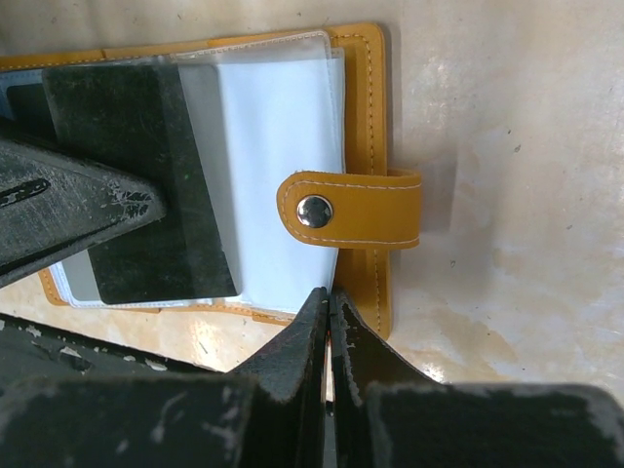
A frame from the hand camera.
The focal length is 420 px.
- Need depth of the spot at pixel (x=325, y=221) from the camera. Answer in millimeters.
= 118
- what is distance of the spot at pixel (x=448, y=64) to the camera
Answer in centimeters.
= 11.3
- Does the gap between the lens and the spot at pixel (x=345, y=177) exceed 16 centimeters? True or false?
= false
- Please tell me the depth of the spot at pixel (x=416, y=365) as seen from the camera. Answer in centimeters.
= 15.0
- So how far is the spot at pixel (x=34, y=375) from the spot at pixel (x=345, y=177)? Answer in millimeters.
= 265
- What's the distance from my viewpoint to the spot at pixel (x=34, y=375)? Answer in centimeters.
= 27.4
